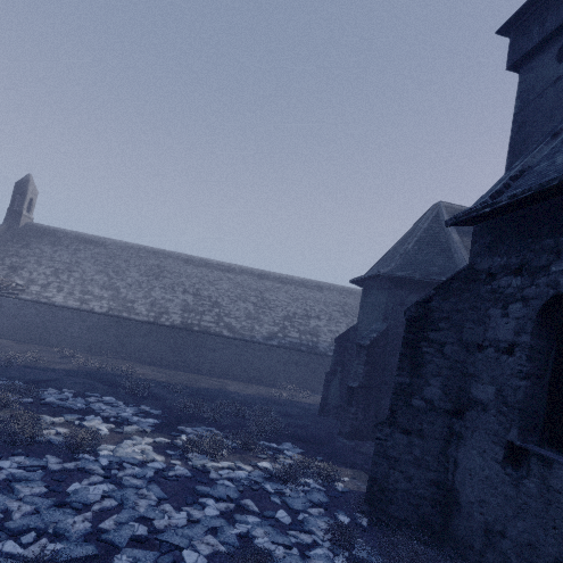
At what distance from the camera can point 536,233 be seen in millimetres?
7264

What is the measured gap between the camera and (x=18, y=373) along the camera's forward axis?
14.8m

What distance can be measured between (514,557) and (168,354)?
2217 centimetres

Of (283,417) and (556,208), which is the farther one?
(283,417)

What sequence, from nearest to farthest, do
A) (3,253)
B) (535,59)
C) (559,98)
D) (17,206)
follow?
(559,98)
(535,59)
(3,253)
(17,206)

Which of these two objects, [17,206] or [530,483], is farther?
[17,206]

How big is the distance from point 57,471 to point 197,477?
3.18 metres

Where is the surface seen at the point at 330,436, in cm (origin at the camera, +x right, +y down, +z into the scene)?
(198, 654, 1538)

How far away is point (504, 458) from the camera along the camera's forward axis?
6784mm

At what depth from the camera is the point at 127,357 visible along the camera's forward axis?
960 inches

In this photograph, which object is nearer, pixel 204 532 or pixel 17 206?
pixel 204 532

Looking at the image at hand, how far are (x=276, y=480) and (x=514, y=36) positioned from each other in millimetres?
15849

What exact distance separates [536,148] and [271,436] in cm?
1147

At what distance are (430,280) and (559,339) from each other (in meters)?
8.99

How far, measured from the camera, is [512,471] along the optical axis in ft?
21.6

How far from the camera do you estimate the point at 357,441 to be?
15403 mm

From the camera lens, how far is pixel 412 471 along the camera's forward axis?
8.25 metres

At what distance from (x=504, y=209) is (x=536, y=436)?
4220mm

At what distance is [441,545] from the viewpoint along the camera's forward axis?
768cm

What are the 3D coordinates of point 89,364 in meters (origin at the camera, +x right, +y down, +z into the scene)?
(-10.90, 4.72, 19.53)

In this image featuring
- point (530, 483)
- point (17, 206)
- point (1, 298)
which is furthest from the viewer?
point (17, 206)

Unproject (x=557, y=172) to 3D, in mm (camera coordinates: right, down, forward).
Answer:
(5146, -2033, 7402)

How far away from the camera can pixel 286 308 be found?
30001 mm
